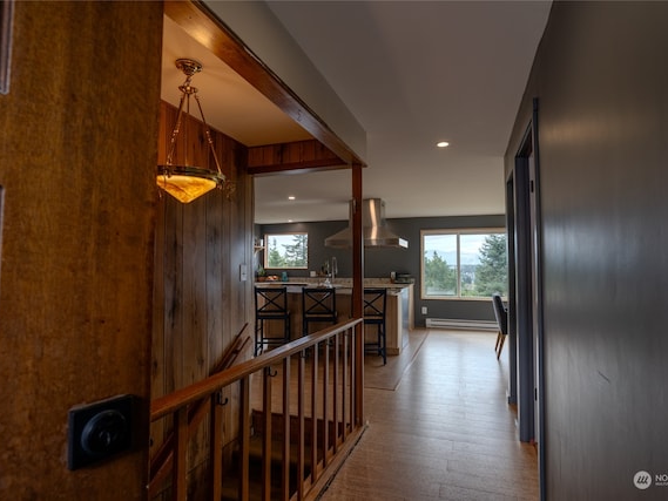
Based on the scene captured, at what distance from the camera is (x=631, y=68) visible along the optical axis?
743mm

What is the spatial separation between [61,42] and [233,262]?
96.0 inches

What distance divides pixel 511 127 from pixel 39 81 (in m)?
2.76

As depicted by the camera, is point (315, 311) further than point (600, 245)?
Yes

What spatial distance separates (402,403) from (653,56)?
3137 mm

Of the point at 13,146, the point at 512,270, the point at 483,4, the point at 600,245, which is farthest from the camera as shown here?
the point at 512,270

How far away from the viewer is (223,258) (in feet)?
9.04

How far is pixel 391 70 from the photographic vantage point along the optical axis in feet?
5.99

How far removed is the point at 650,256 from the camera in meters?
0.68

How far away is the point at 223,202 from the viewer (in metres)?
2.75

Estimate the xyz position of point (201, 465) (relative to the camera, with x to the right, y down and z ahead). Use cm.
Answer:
(-93, 151, 251)

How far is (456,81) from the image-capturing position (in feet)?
6.32

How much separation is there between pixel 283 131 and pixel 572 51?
196cm

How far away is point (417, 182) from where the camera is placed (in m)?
4.26

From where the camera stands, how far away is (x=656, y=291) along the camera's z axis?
2.18ft

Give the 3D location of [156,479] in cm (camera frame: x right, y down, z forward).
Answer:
(-107, 138, 216)

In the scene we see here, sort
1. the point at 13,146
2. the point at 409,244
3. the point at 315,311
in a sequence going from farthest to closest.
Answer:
the point at 409,244 → the point at 315,311 → the point at 13,146

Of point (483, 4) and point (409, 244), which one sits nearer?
point (483, 4)

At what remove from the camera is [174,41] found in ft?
5.19

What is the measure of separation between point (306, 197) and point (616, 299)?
474cm

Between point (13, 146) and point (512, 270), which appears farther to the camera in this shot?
point (512, 270)

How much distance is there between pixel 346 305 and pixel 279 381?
154cm

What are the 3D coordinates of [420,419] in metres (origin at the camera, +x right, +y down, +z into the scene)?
(0.72, 1.40, 2.88)
